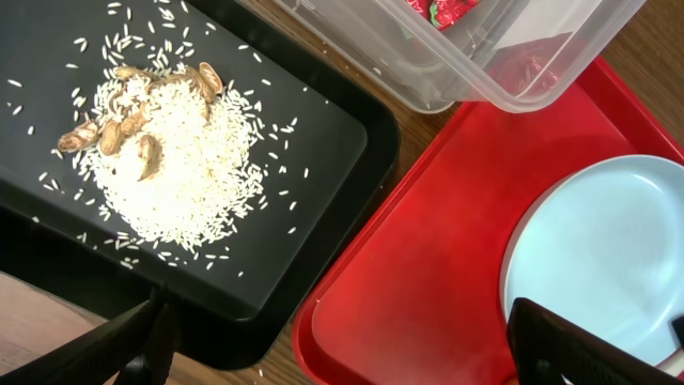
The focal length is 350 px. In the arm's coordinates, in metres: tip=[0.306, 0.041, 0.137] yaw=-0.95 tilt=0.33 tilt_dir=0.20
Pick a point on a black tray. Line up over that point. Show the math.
Black tray: at (238, 309)
Where the gripper would land: (311, 209)
Error right in the picture ≈ -0.051 m
Error up in the picture ≈ -0.072 m
Picture right, in the arm's axes = (cos(yaw), sin(yaw)) = (cos(-0.95), sin(-0.95)) = (0.582, -0.813)
Picture up, in the arm's axes = (-sin(yaw), cos(yaw)) = (0.813, 0.582)
Move = error right × picture right + error up × picture up = -0.051 × (0.582, -0.813) + (-0.072) × (0.813, 0.582) = (-0.088, 0.000) m
Target = tip + move = (0.306, 0.041) + (-0.088, 0.000) = (0.218, 0.041) m
Length of the move = √((-0.088)² + 0.000²) = 0.088 m
Already lined up (within 0.02 m)? 0.088 ≥ 0.02, so no
